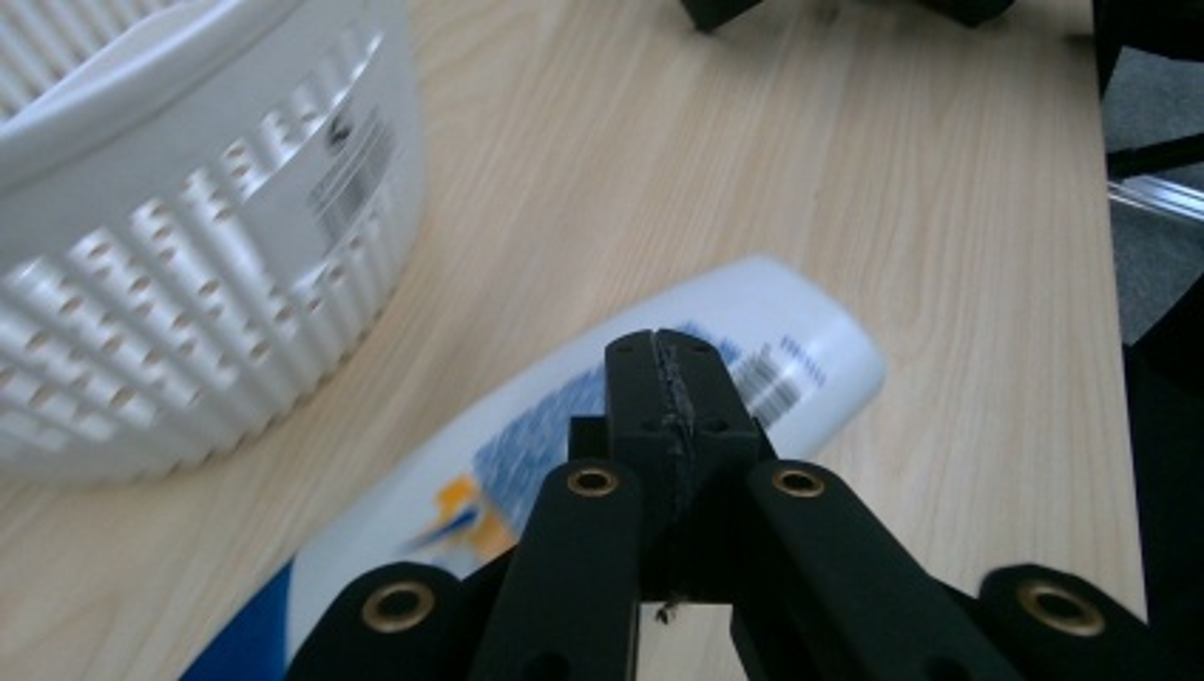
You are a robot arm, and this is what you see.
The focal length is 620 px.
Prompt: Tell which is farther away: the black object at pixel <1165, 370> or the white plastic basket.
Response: The black object is the more distant one.

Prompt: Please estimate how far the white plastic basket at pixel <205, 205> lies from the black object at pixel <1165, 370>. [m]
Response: They're about 0.513 m apart.

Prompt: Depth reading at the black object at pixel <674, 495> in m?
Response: The depth is 0.096 m.

